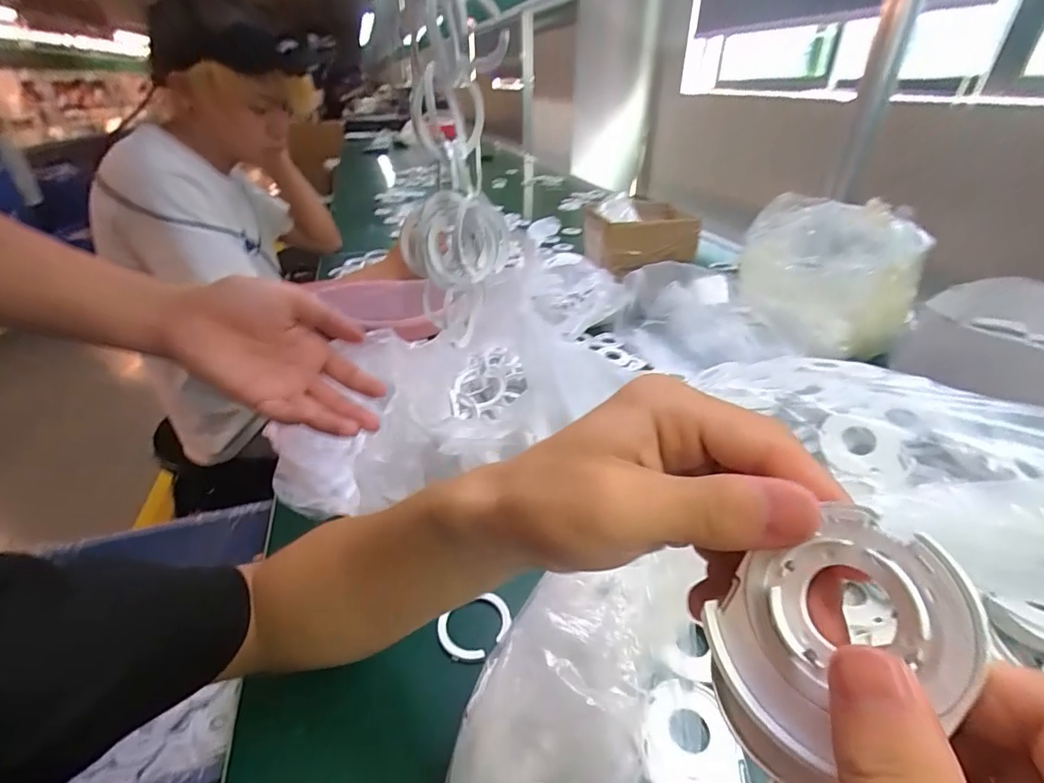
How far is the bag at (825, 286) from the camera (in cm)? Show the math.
Opposite edges: (738, 275), (921, 275)
Physical size ~ 23.2 cm
Size in pixels = 921 - 738 = 183 px
Focal length ~ 490 px
Distance from the camera = focal length * physical size / size in pixels = 490 * 23.2 / 183 = 62.1 cm
